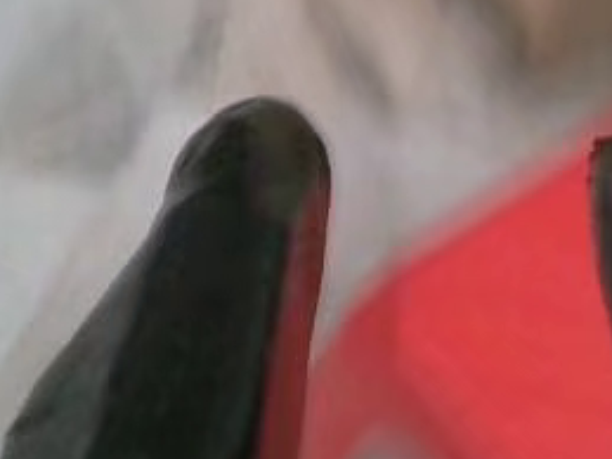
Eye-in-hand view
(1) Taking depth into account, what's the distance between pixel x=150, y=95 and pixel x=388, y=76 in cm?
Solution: Approximately 28.3 cm.
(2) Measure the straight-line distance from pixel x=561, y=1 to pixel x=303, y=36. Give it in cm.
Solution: I get 31.4 cm.
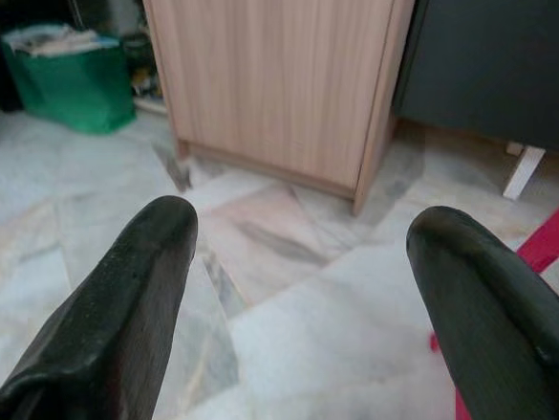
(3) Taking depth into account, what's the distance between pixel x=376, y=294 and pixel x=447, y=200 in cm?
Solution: Approximately 39.9 cm.
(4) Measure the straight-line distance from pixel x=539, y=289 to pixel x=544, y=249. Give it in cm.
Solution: I get 48.8 cm.
